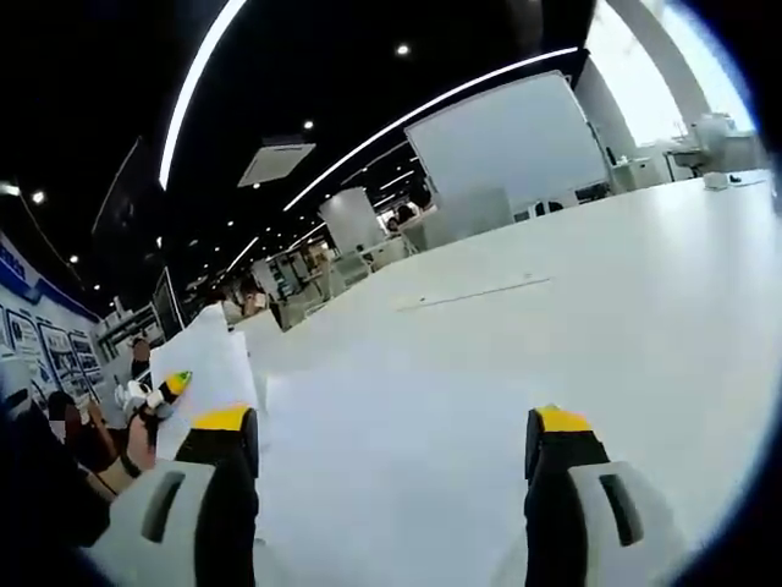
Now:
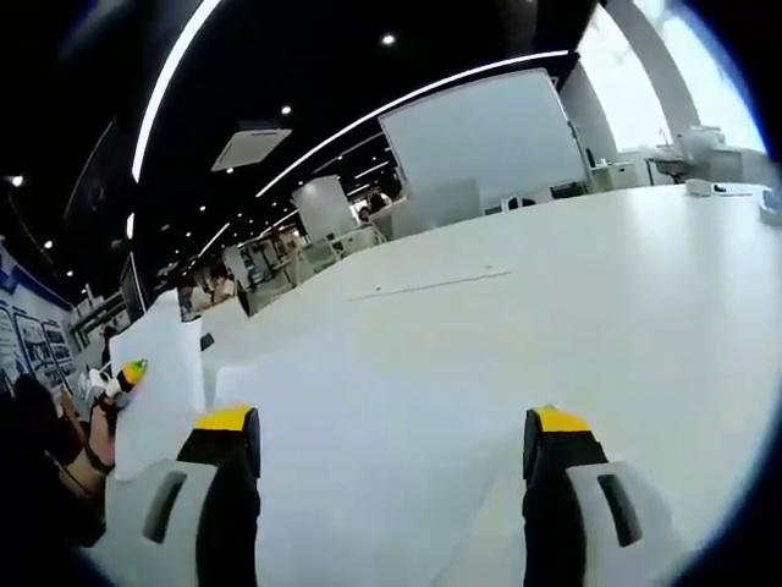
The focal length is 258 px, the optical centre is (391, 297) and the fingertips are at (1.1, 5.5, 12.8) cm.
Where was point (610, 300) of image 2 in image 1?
[637, 300]
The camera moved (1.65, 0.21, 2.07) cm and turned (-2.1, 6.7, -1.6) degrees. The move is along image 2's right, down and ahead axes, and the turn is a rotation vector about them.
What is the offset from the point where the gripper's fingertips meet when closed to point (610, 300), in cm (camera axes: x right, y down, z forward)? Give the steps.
Match in image 1: (637, 300)
Lens distortion: too large to triangulate
Depth ≈ 17.3 cm
Right of the camera ≈ 20.1 cm
Down from the camera ≈ 0.3 cm
Offset = (right, down, depth) - fingertips = (20.1, 0.3, 17.3) - (1.1, 5.5, 12.8) = (19.0, -5.2, 4.5) cm
Between the fingers? no
